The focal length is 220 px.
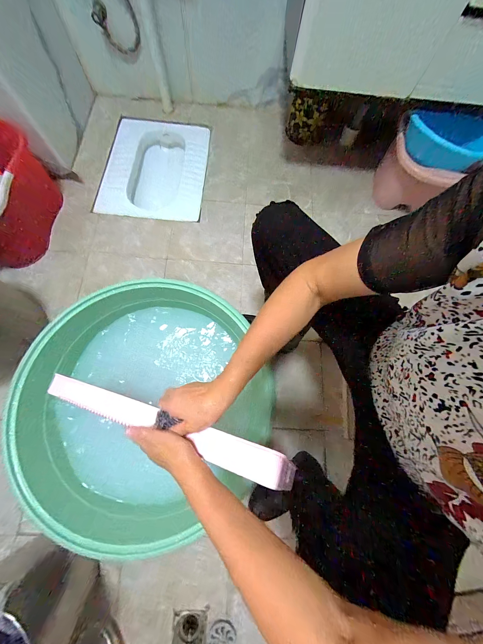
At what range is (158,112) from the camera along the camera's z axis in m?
1.18

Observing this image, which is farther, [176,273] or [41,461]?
[176,273]

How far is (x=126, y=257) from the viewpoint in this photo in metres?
0.88

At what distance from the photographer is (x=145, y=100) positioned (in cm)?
113.9

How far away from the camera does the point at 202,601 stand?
64.2 cm

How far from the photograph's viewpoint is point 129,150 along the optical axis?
106.0 cm

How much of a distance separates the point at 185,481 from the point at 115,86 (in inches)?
65.52

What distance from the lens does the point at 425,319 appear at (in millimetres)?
263

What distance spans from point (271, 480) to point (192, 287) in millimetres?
501

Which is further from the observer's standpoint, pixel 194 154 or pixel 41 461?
pixel 194 154

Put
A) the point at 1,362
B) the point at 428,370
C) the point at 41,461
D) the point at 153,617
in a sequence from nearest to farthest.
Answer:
1. the point at 428,370
2. the point at 41,461
3. the point at 153,617
4. the point at 1,362

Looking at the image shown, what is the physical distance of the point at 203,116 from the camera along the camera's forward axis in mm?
1167

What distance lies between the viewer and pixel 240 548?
0.847ft

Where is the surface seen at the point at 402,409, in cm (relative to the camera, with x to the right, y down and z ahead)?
(20.4, 11.1, 28.5)

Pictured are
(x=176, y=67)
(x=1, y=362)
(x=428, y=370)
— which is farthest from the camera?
(x=176, y=67)

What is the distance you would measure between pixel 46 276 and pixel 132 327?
44.8 centimetres

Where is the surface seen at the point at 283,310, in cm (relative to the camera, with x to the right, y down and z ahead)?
(6.7, -1.9, 35.7)

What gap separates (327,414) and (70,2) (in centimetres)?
174.6

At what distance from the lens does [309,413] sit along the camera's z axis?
749 mm

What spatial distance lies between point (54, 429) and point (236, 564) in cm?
62.3

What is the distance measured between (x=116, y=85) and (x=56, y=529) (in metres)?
1.72

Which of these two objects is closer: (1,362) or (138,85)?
(1,362)

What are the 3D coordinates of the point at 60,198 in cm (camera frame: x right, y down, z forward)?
(-74.1, -50.5, 91.8)
